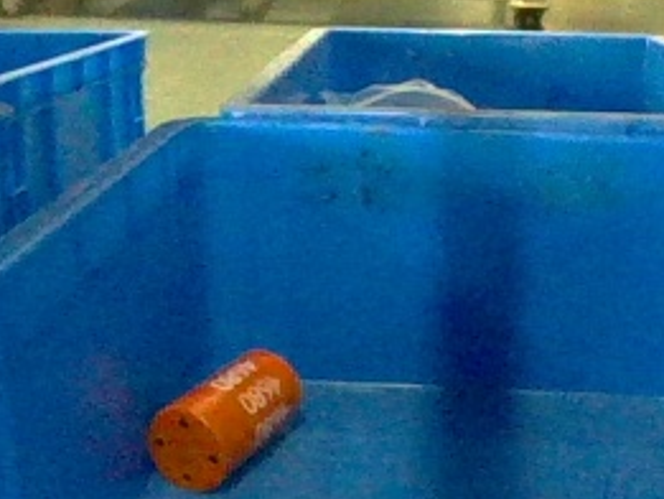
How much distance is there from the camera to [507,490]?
1.658ft

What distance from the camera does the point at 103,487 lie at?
437mm

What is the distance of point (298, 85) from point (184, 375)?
1.068 feet

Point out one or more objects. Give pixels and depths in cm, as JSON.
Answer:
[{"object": "orange cap", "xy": [225, 416], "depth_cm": 49.8}]

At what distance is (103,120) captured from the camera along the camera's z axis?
92.8cm

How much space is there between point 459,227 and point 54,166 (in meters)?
0.380

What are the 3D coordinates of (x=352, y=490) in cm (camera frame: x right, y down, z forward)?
(1.0, 12.1, 50.6)

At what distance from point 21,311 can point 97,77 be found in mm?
595

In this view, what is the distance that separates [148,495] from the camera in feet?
1.634

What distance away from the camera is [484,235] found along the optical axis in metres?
0.578

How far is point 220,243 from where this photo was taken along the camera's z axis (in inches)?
23.38

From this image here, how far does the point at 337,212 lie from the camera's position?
583 mm

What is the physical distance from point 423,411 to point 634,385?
12.7 centimetres

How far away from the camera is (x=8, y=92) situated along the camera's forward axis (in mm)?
726

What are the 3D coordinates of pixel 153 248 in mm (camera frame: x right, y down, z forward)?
(-85, 0, 503)
